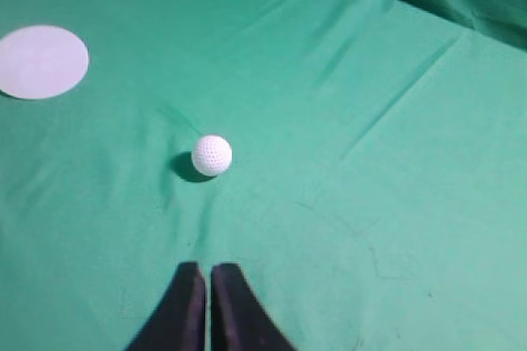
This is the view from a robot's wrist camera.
To reach the round white plate at [39, 60], the dimpled white ball would have to move horizontally in the image, toward the left.
The vertical direction in the picture that takes the round white plate at [39, 60] to the dimpled white ball is down.
